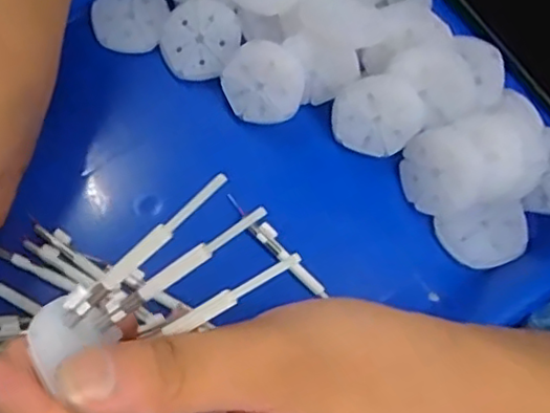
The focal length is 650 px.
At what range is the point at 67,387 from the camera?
0.162 m

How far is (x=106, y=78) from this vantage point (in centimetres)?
30.7

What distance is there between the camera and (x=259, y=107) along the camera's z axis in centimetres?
30.8

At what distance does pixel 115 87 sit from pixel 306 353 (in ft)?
0.587

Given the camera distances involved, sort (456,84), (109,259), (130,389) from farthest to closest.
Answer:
(456,84) > (109,259) > (130,389)

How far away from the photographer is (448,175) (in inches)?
11.94

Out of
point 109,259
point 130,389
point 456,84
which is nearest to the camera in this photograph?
point 130,389

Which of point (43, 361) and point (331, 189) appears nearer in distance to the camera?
point (43, 361)

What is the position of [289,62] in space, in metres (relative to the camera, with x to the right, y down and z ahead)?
(0.005, -0.063, 0.297)

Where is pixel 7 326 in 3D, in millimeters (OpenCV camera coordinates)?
(-112, 51, 256)

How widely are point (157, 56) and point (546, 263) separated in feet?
0.641

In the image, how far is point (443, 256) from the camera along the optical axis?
0.318 m

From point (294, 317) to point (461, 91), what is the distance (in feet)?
0.516

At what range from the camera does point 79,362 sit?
16.9cm

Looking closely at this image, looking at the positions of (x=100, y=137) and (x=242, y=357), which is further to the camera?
(x=100, y=137)

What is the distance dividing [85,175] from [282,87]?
98 mm

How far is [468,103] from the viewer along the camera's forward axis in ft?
1.016

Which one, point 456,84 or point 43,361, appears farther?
point 456,84

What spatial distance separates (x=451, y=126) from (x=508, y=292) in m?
0.075

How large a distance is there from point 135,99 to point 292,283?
114 mm

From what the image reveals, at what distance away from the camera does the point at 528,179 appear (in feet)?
0.982

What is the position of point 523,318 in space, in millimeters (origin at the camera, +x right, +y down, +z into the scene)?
(97, 46, 297)

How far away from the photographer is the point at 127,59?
312 mm
